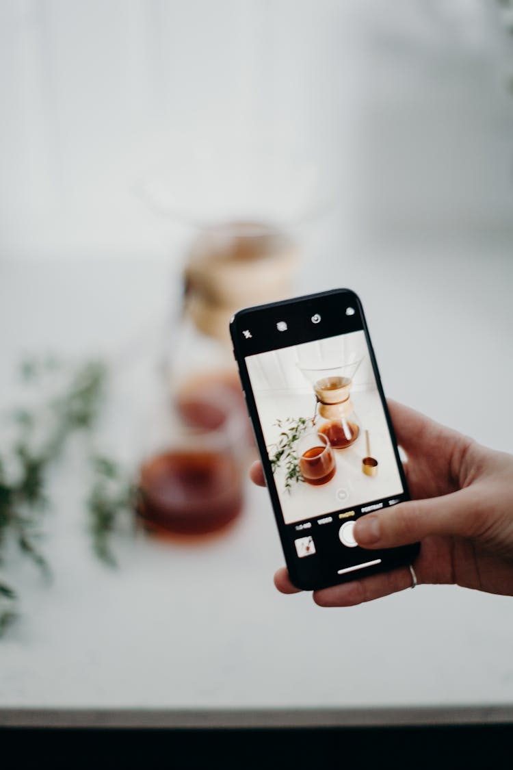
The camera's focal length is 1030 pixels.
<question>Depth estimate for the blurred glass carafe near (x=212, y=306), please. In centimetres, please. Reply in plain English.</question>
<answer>It's roughly 76.3 centimetres from the lens.</answer>
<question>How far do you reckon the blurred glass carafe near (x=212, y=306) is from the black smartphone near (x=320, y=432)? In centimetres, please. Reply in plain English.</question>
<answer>Approximately 25.2 centimetres.</answer>
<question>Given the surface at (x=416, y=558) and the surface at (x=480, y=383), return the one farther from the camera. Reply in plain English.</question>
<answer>The surface at (x=480, y=383) is further away.</answer>
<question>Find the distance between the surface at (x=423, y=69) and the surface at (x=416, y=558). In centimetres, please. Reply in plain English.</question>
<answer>roughly 50.8 centimetres</answer>
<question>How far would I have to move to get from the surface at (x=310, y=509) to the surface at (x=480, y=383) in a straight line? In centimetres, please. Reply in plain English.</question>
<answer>Looks like 28.5 centimetres.</answer>
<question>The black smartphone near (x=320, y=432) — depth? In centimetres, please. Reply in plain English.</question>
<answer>Maybe 53.3 centimetres.</answer>
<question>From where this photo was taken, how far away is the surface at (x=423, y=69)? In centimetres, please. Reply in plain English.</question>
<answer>About 90.3 centimetres from the camera.</answer>
